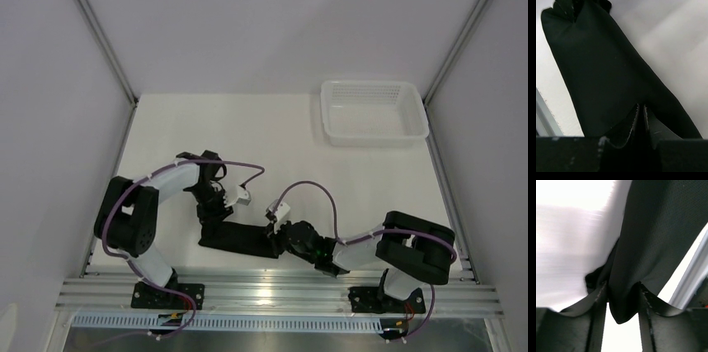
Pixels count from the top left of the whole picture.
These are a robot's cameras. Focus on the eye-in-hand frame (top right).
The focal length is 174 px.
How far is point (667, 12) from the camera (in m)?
0.219
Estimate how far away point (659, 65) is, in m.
0.199
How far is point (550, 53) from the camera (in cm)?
23.6
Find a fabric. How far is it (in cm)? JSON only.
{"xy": [602, 69], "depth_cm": 17.3}
